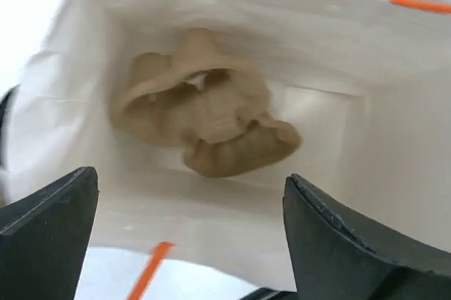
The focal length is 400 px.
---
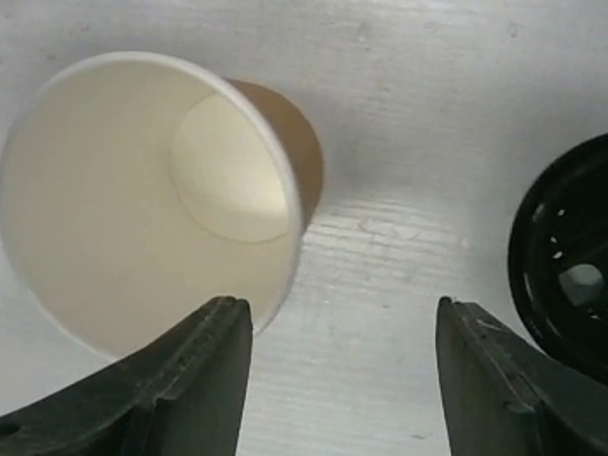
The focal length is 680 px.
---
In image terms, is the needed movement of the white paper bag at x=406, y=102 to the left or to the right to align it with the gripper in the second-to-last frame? Left
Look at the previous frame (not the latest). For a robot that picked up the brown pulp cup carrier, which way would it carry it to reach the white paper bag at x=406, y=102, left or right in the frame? Right
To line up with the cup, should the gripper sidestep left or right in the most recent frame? Left
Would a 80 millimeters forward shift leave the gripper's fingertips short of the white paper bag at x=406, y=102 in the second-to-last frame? Yes
